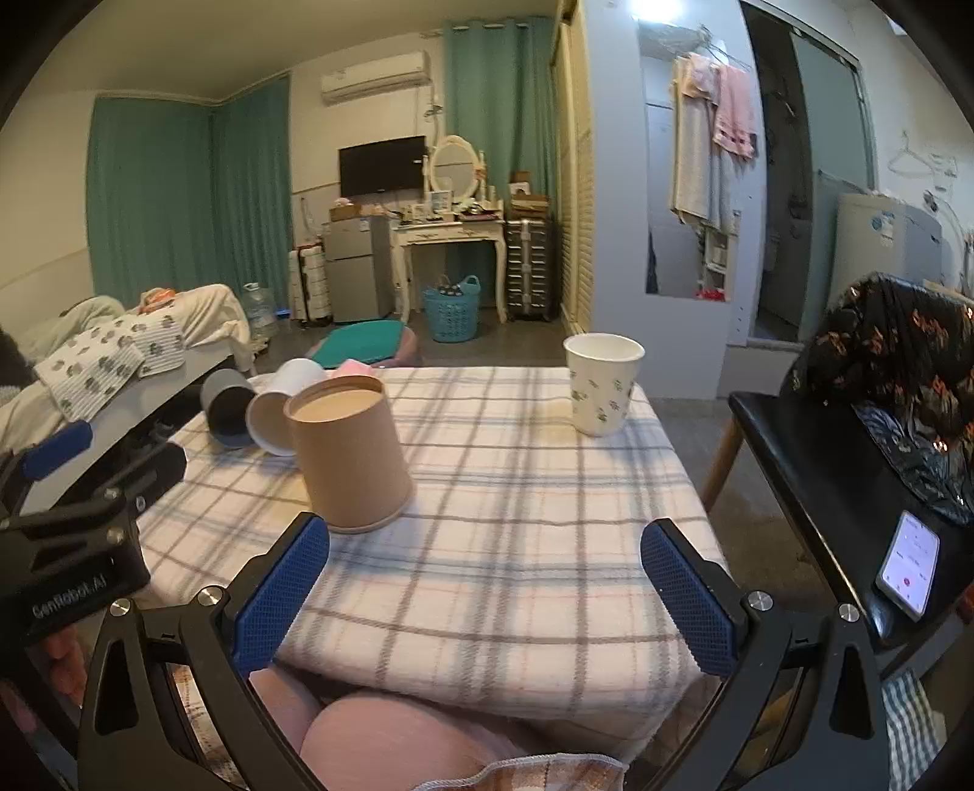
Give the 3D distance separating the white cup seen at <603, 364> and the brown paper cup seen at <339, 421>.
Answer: 8.3 inches.
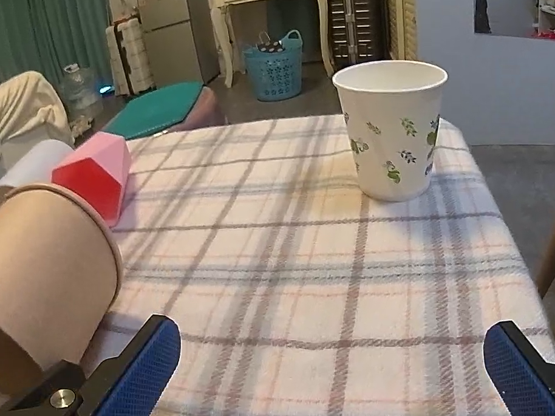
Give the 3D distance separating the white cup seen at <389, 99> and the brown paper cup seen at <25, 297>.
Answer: 8.0 inches.
